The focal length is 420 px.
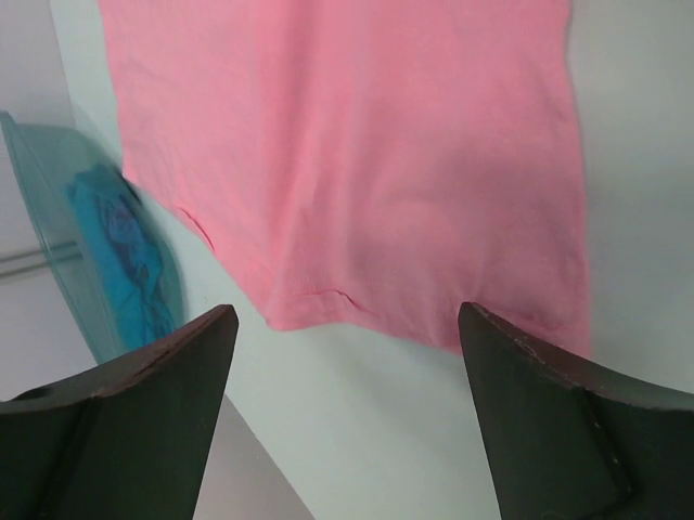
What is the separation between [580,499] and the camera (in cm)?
7.5

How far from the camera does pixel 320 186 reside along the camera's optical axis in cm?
20.2

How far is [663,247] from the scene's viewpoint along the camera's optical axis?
0.360 ft

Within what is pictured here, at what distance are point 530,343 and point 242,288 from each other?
9.32 inches

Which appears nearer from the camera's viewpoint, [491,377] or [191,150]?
[491,377]

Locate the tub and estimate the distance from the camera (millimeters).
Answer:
(43, 217), 598 millimeters

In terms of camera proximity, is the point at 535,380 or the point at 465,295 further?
the point at 465,295

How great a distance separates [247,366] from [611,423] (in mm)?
326

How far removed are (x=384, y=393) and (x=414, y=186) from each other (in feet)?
0.378

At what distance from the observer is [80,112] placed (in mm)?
517

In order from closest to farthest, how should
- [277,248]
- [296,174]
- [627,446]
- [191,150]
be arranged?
1. [627,446]
2. [296,174]
3. [277,248]
4. [191,150]

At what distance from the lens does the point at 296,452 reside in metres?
0.340

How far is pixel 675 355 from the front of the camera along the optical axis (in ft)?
0.380

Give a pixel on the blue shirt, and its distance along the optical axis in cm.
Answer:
(114,261), 45.0 cm

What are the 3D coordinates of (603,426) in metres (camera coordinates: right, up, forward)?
(0.040, -0.026, 0.066)

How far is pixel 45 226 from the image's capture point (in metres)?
0.605

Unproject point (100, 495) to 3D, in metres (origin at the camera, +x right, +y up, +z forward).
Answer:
(-0.043, -0.040, 0.071)

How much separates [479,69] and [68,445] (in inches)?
5.40

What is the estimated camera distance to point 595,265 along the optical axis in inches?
4.87
